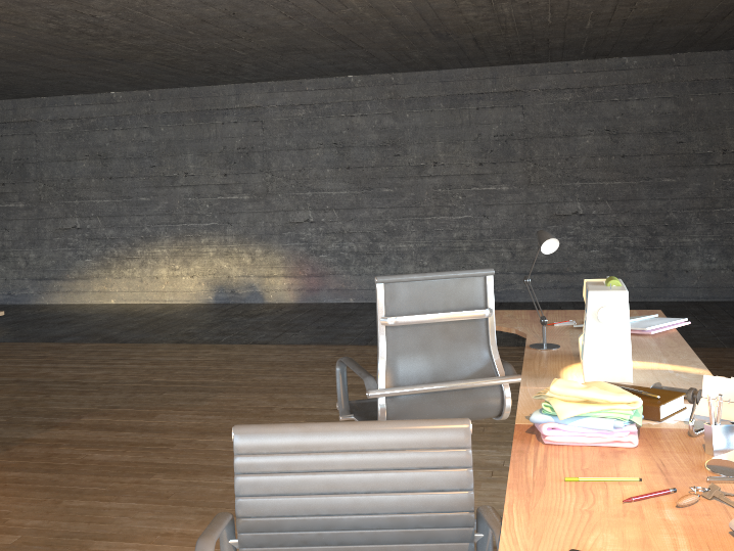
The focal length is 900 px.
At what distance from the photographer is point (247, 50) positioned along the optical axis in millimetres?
7777

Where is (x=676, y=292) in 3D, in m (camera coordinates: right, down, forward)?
(3.23, 0.16, 9.78)

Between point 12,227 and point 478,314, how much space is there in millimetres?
9401

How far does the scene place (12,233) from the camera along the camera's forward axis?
1124 centimetres

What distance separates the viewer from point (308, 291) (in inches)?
416

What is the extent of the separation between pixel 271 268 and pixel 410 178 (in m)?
1.95

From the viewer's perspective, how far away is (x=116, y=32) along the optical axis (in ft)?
21.4

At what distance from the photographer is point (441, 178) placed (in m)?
10.1

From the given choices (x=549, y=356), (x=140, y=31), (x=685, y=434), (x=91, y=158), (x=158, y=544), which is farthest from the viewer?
(x=91, y=158)

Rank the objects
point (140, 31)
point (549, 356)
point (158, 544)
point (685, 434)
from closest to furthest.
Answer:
point (685, 434) → point (549, 356) → point (158, 544) → point (140, 31)

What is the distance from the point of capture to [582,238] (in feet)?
32.5

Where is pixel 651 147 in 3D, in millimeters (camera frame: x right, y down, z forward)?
(3011, -1358, 9645)

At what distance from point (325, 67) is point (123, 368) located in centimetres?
405

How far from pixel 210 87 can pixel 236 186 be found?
123 cm

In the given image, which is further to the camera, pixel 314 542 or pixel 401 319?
pixel 401 319

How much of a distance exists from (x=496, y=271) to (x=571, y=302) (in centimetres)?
85

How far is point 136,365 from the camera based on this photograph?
6.88m

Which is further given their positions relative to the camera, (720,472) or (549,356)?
(549,356)

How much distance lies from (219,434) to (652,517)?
140 inches

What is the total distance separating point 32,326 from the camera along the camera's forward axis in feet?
31.0

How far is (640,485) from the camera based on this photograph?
186 centimetres

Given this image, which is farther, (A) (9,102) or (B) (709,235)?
(A) (9,102)

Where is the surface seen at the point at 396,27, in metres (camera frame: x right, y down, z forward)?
(0.23, -1.93, 6.89)
